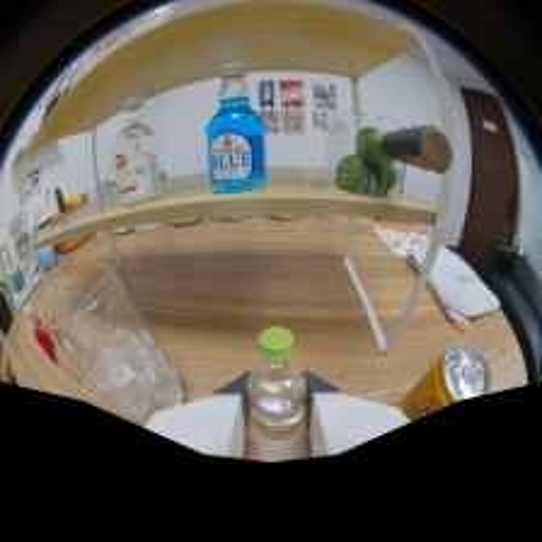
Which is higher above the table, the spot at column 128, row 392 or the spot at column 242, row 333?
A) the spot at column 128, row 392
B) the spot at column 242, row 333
A
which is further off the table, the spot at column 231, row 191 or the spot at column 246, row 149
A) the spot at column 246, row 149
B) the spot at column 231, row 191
A
